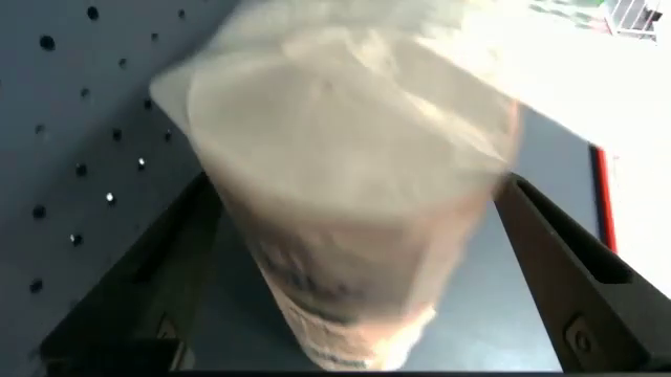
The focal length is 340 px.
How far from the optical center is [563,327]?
85mm

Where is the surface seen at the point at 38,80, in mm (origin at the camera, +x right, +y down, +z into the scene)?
(-129, -50, 151)

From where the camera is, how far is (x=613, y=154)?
0.286m

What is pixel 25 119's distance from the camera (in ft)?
0.493

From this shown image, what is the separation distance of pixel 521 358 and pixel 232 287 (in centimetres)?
18.7

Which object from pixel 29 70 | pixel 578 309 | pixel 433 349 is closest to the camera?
pixel 578 309

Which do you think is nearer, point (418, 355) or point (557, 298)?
point (557, 298)

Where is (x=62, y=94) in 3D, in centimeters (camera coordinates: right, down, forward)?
(-12.6, -4.7, 16.1)

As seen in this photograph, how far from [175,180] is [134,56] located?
0.255ft

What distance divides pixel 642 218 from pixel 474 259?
13.8cm

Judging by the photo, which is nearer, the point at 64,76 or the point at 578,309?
the point at 578,309

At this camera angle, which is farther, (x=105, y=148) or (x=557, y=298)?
(x=105, y=148)

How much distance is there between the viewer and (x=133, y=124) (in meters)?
0.194

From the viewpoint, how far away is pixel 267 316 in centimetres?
23.1

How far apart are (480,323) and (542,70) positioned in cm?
27.0

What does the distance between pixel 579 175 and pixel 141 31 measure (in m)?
0.315

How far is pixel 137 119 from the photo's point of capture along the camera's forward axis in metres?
0.195

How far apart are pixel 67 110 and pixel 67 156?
2.2cm

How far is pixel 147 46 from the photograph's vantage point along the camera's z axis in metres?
0.190

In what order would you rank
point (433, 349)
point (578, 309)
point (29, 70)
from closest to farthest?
point (578, 309), point (29, 70), point (433, 349)

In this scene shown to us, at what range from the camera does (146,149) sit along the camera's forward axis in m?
0.204

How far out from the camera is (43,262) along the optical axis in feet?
0.557

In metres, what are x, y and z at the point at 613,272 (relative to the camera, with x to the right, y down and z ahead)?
(0.065, 0.018, 0.080)
